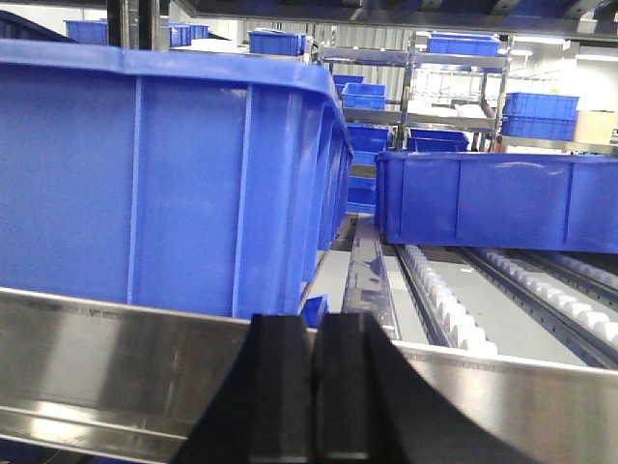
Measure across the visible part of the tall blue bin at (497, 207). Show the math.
Physical span: about 16.4 cm
Endpoints: (497, 247), (499, 154)
Apparent span = sqrt((499 - 497)^2 + (247 - 154)^2) = 93 px
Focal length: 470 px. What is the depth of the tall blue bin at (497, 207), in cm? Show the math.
Distance = focal length * physical span / apparent span = 470 * 16.4 / 93 = 82.9 cm
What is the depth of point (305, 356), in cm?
9.3
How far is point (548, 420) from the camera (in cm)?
26.0
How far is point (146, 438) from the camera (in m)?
0.285
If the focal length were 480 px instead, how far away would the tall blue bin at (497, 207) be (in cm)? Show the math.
Distance = focal length * physical span / apparent span = 480 * 16.4 / 93 = 84.6 cm
